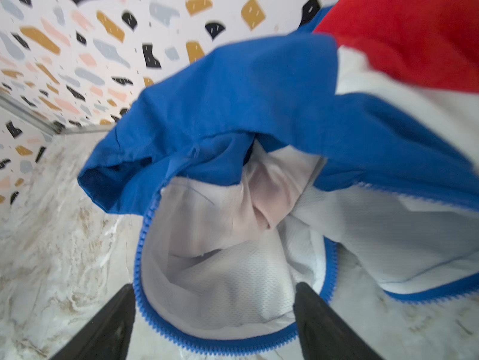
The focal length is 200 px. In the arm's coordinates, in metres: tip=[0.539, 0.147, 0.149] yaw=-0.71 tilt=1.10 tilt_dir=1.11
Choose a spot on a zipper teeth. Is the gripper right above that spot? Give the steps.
Zipper teeth: at (364, 185)
Going straight down, the gripper lands at: (263, 302)
Gap right in the picture: about 0.082 m
Gap up in the picture: about 0.051 m
Picture right, in the arm's axes = (cos(yaw), sin(yaw)) = (cos(-0.71), sin(-0.71)) = (0.758, -0.652)
Picture up, in the arm's axes = (-sin(yaw), cos(yaw)) = (0.652, 0.758)
Move = gap right * picture right + gap up * picture up = 0.082 * (0.758, -0.652) + 0.051 * (0.652, 0.758) = (0.095, -0.015) m
Goal = tip + move = (0.539, 0.147) + (0.095, -0.015) = (0.634, 0.132) m
Distance to move = sqrt(0.095^2 + (-0.015)^2) = 0.096 m
Lined up (within 0.02 m)? 0.096 >= 0.02, so no
